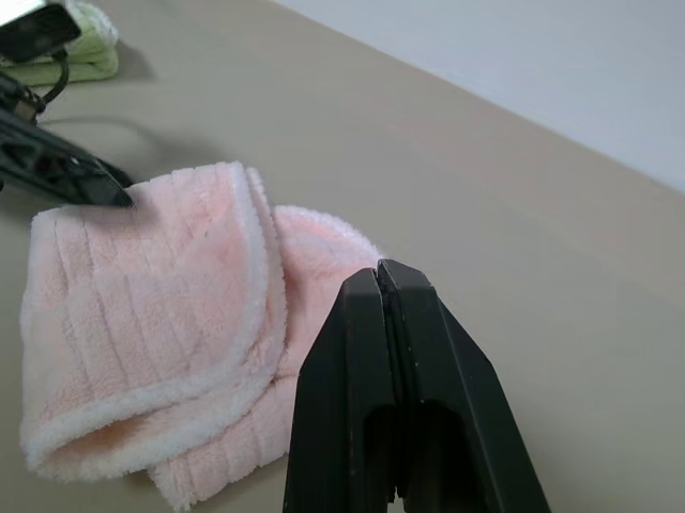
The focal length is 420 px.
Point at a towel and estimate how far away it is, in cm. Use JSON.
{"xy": [165, 344], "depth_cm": 14.6}
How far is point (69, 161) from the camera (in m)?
0.179
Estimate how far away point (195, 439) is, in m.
0.132
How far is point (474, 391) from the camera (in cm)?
6.1
